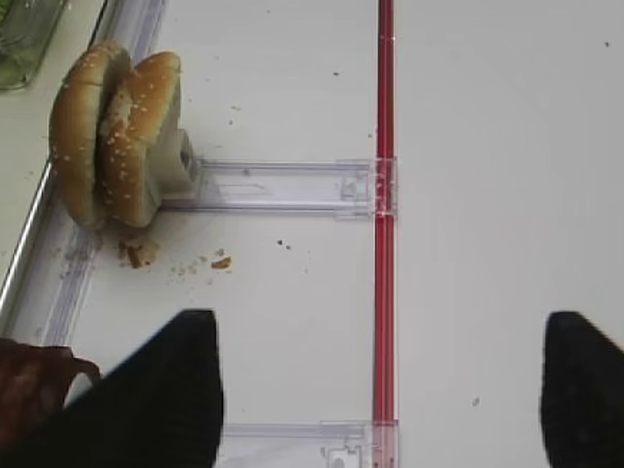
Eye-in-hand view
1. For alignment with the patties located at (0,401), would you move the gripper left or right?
left
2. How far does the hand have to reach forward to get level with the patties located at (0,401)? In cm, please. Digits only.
11.5
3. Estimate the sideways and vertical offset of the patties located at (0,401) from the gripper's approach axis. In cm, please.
left: 14.2, down: 10.2
